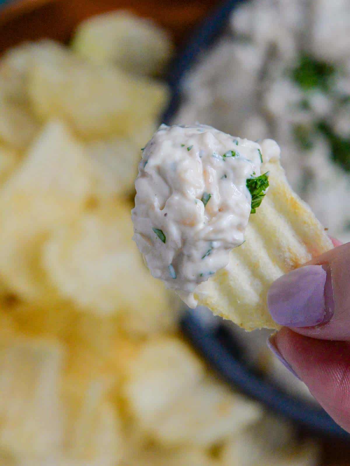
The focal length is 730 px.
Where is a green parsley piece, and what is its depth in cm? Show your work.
Pixel: (313, 73)
Endpoints: (294, 68), (331, 79)
Size in pixels = sqrt((331 - 294)**2 + (79 - 68)**2) = 39 px
Actual size ~ 1.1 cm
Distance = focal length * actual size / size in pixels = 730 * 1.1 / 39 = 20.6 cm
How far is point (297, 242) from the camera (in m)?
0.127
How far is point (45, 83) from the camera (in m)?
0.214
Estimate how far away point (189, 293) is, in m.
0.118
